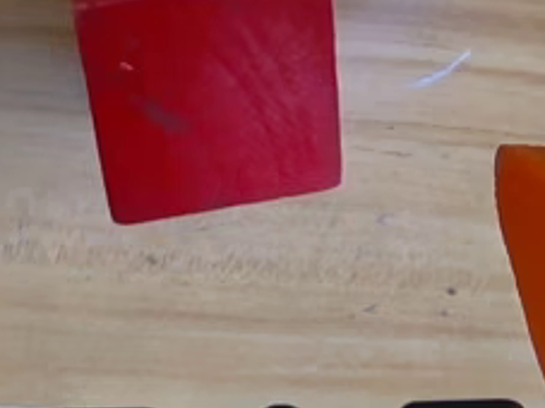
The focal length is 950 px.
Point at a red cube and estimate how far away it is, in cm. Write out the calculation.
Pixel: (202, 20)
Opposite edges: (87, 84), (331, 43)
Apparent size = sqrt((331 - 87)^2 + (84 - 43)^2) = 247 px
Physical size: about 3.9 cm
Distance = focal length * physical size / apparent size = 950 * 3.9 / 247 = 15.0 cm
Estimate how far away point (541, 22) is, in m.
0.195
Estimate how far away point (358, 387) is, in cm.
23.4
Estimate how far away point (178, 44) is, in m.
0.146
